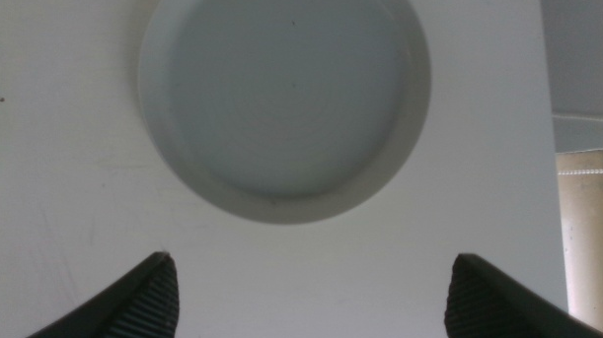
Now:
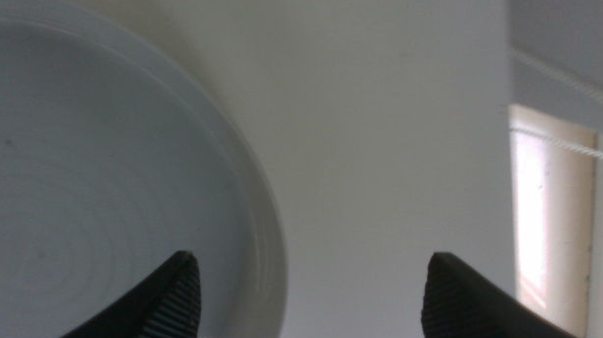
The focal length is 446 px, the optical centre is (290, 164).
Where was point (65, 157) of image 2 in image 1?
[325, 37]
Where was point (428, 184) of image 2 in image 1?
[516, 72]
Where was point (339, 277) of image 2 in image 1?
[463, 125]
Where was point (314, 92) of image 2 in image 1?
[457, 17]
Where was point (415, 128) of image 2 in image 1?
[508, 41]
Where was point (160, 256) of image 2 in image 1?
[361, 99]
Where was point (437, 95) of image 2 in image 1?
[520, 26]
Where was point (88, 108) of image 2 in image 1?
[343, 14]
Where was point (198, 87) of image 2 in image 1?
[401, 7]
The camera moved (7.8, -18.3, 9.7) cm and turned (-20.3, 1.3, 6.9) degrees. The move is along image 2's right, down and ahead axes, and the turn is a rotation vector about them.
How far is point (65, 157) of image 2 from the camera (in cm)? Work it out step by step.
In image 1: (325, 37)
Lens distortion: small
Without the rotation = (325, 37) rotated by (20.3, -1.3, -6.9) degrees = (291, -165)
Shift in y = -165 - 157 = -322 px
Pixels from centre = -165 - 164 = -329 px
Depth = (focal length × move down - pixels from centre × move ahead) / shift = (446 × (-18.3) - (-329) × 9.7) / (-322) = (-8161.8 - (-3191.3)) / (-322) = -4970.5 / (-322) = 15.4 cm
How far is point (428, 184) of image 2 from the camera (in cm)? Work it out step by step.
In image 1: (516, 72)
Lens distortion: small
Without the rotation = (516, 72) rotated by (20.3, -1.3, -6.9) degrees = (515, -144)
Shift in y = -144 - 184 = -328 px
Pixels from centre = -144 - 164 = -308 px
Depth = (focal length × move down - pixels from centre × move ahead) / shift = (446 × (-18.3) - (-308) × 9.7) / (-328) = (-8161.8 - (-2987.6)) / (-328) = -5174.2 / (-328) = 15.8 cm
